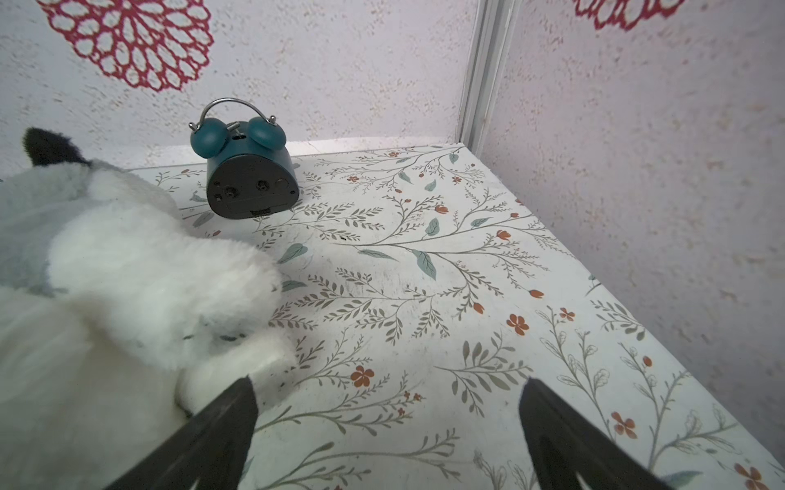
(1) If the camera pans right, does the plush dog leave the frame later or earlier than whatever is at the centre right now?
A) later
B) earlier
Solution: B
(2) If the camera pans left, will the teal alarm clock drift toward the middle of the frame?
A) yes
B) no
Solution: A
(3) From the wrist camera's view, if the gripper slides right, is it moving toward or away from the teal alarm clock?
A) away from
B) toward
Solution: A
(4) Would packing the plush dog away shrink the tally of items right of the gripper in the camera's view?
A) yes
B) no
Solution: B
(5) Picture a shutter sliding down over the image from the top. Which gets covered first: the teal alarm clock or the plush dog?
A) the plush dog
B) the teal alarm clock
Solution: B
